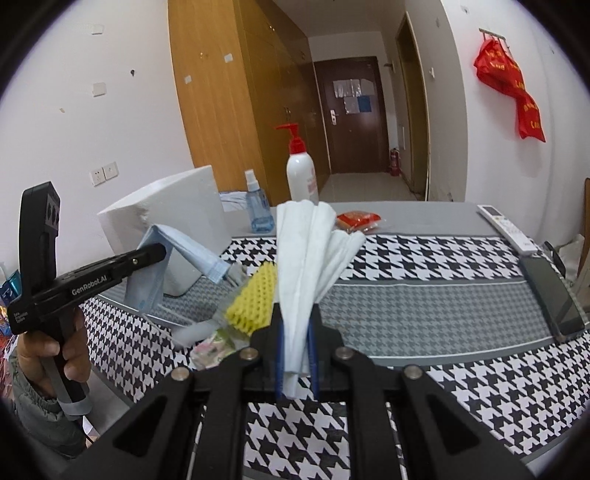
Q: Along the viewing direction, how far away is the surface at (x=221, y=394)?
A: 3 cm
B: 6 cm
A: B
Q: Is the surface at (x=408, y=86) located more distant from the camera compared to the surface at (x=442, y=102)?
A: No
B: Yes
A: B
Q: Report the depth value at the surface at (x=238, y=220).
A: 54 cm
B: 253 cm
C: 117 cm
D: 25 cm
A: A
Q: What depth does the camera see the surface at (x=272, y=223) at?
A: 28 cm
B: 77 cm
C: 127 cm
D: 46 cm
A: D
